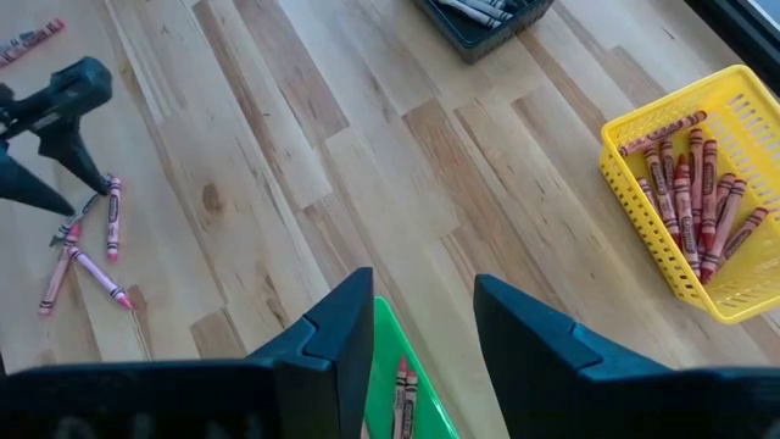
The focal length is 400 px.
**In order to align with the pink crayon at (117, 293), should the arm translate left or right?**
It's left for the pink crayon at (117, 293).

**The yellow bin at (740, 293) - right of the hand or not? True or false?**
true

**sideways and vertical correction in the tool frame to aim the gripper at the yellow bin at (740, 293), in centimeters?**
In the gripper's own frame, pointing the fingers straight at the yellow bin at (740, 293) calls for a shift of 22.6 cm to the right and 8.7 cm down.

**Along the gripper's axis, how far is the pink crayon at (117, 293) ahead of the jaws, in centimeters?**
It's 22.7 cm.

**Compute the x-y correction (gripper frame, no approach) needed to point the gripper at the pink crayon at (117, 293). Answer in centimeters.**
Move 27.7 cm to the left and 13.9 cm down.

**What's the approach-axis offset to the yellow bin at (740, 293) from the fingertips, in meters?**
About 0.142 m along the axis.

